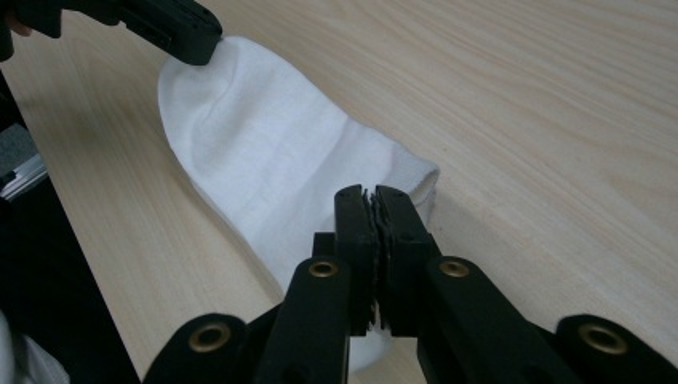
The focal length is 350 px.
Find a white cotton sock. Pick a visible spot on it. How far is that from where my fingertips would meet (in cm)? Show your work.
Where the fingertips would meet: at (365, 212), depth ≈ 11.2 cm
White cotton sock: at (272, 148), depth ≈ 17.9 cm
Ahead = object depth − fingertip depth = 17.9 − 11.2 = 6.7 cm
Right of the fingertips ≈ -4.3 cm
Down from the fingertips ≈ -2.9 cm
Distance = √(ahead² + right² + down²) = √(6.7² + (-4.3)² + (-2.9)²) = 8.5 cm
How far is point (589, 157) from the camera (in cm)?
18.2
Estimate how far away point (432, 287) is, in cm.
6.7
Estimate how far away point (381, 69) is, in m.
0.23
